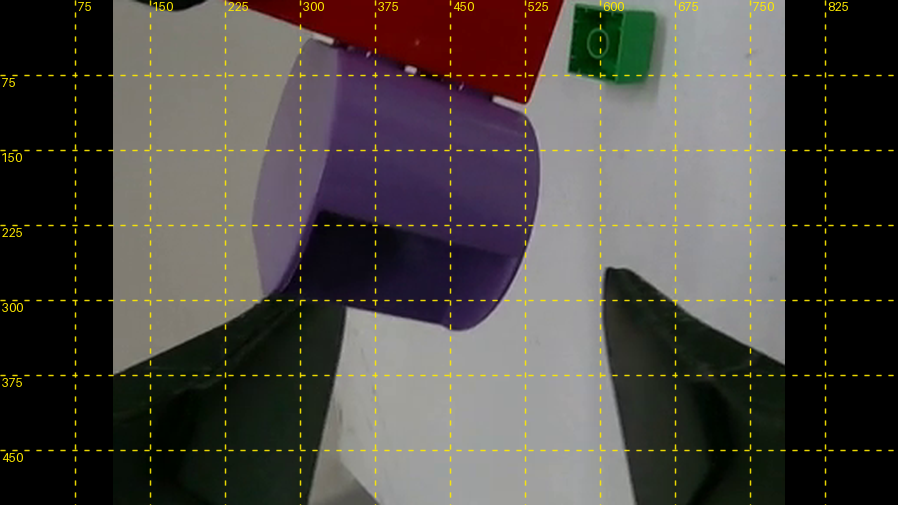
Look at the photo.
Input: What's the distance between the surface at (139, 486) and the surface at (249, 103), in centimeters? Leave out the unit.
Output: 54.0
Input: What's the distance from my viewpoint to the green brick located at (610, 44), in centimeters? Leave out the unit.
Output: 28.9
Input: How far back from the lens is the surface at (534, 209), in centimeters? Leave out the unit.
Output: 9.9
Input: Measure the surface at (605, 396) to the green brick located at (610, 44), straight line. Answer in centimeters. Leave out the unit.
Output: 18.5
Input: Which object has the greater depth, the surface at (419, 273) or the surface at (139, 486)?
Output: surface at (419, 273)
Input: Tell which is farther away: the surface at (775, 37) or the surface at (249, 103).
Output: surface at (249, 103)
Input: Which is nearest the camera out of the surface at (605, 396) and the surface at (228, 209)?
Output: surface at (605, 396)
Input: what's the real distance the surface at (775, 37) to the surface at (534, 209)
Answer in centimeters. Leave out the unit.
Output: 19.9
